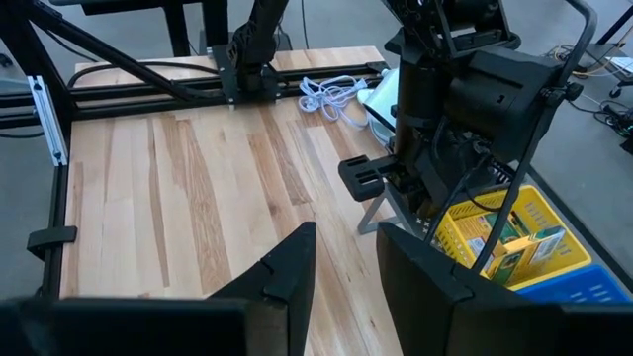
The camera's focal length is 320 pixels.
If every pixel's x were replaced by width minus x, which side would the blue basket located at 586,286 land on, left or right? left
Between saying the yellow basket located at 570,258 is on the photo's right and saying it is on the photo's left, which is accurate, the first or the second? the first
